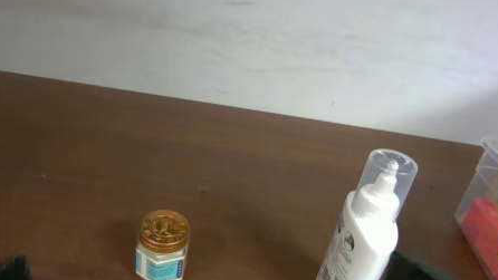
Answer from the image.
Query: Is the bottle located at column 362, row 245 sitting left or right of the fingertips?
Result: I'd say right.
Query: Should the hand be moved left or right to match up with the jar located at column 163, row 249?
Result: Left, as far as I can tell.
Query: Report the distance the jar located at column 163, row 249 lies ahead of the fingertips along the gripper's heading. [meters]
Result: Roughly 0.136 m.
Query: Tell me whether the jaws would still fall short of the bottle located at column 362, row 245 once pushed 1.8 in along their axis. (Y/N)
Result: Y.
